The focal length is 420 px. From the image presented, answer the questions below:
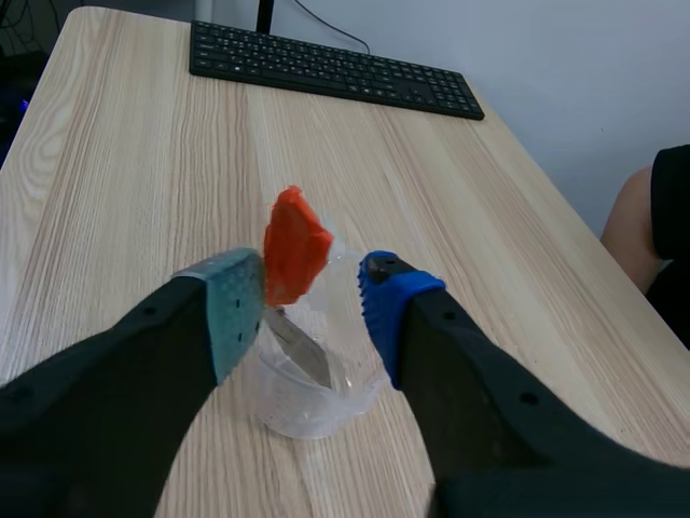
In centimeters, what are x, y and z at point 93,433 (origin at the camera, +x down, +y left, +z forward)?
(2.8, 4.1, 6.6)

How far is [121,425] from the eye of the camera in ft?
0.235

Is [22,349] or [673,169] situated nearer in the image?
[22,349]

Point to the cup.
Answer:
[316,390]

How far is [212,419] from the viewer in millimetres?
248

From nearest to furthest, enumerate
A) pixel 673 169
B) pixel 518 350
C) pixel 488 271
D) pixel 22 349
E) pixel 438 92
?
1. pixel 22 349
2. pixel 518 350
3. pixel 488 271
4. pixel 673 169
5. pixel 438 92

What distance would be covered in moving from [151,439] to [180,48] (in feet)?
1.852

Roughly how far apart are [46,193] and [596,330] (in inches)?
19.12

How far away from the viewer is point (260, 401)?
24.5cm

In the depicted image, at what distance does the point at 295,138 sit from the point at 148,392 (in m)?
0.415

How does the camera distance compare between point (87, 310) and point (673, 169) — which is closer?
point (87, 310)

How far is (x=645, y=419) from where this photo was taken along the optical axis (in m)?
0.337

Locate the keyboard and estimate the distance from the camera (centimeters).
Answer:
[334, 67], 57.4 centimeters

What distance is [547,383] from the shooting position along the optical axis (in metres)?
0.334

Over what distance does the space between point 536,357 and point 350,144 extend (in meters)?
0.297

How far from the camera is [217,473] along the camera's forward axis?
230mm

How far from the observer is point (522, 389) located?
66mm

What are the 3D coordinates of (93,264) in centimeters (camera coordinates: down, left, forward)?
(0.6, 18.2, 29.4)

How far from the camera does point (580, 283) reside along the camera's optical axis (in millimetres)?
431
